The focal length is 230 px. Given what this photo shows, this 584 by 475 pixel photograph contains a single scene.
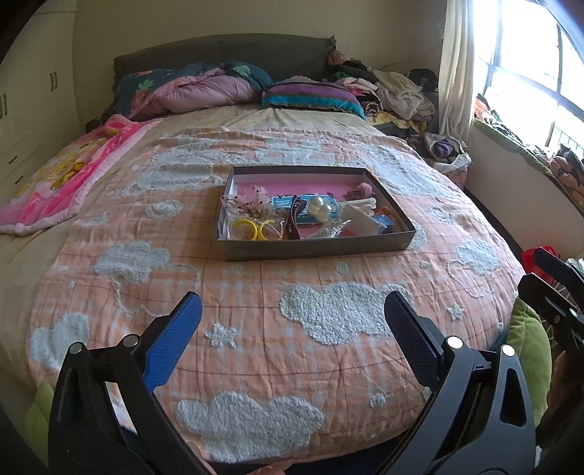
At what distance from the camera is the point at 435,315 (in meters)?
0.25

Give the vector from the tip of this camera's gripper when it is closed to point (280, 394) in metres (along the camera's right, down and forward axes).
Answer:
(-0.011, 0.129, 0.054)

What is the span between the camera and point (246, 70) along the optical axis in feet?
3.53

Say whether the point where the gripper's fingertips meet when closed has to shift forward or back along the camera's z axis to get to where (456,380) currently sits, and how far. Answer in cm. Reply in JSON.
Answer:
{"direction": "back", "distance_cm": 8.8}

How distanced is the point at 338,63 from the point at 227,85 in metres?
1.14

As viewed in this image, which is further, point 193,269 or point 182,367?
point 193,269

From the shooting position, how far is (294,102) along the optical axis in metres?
1.11

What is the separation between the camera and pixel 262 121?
2.917 feet

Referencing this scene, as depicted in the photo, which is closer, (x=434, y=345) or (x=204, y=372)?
(x=434, y=345)

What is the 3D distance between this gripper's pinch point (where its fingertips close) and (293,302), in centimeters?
14.1

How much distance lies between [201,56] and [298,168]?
1.90m

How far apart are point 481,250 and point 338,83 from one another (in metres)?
1.63

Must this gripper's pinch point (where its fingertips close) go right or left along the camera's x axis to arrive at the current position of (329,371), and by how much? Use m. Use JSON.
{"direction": "right", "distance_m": 0.041}

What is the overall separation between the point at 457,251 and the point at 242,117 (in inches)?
39.38

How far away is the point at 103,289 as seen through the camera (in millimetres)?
232

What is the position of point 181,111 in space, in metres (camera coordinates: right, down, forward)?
(-0.654, -0.721, 1.088)

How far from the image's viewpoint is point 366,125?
0.98 meters

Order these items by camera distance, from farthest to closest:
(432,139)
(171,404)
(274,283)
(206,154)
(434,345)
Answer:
(432,139)
(206,154)
(274,283)
(171,404)
(434,345)

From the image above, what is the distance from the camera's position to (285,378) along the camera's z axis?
197 mm

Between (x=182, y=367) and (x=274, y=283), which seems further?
(x=274, y=283)

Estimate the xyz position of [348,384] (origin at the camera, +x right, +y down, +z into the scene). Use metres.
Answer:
(0.060, 0.162, 0.194)

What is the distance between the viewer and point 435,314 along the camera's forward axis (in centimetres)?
25.5

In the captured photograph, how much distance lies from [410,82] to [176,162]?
2.03 meters

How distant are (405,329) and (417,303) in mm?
231

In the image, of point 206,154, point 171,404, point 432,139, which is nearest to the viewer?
point 171,404

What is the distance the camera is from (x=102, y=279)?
9.56 inches

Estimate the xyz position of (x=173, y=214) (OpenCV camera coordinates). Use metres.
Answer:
(-0.211, -0.033, 0.365)
